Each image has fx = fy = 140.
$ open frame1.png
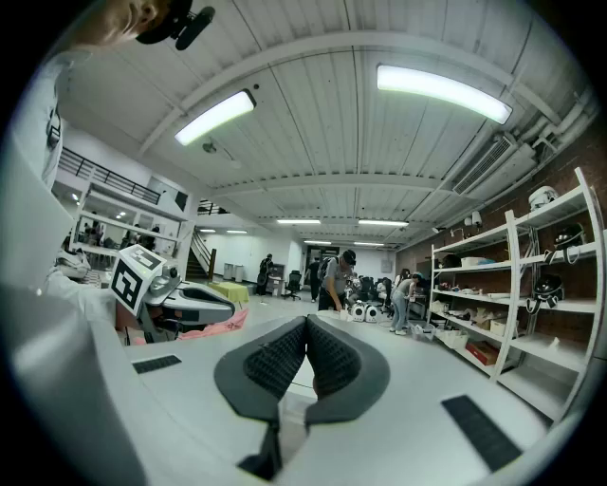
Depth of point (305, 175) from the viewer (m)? Approximately 2.60 meters.
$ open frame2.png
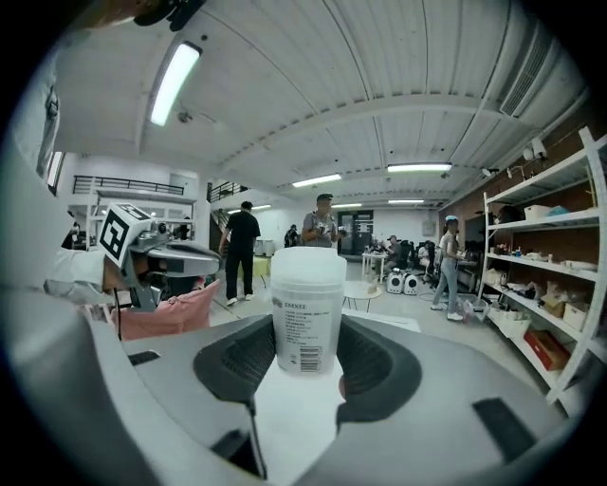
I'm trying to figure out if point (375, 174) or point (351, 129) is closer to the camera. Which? Point (351, 129).
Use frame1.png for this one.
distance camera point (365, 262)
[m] Approximately 5.46 meters.
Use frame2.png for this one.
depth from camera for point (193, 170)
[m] Approximately 2.66 meters.
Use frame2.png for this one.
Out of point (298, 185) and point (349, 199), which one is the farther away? Point (349, 199).
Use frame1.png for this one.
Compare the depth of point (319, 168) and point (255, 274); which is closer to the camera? Point (319, 168).
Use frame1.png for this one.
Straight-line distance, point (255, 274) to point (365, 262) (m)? Approximately 4.36 meters.
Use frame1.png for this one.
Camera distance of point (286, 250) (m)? Approximately 5.18 meters.
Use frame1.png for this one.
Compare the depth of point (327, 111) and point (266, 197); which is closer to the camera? Point (327, 111).
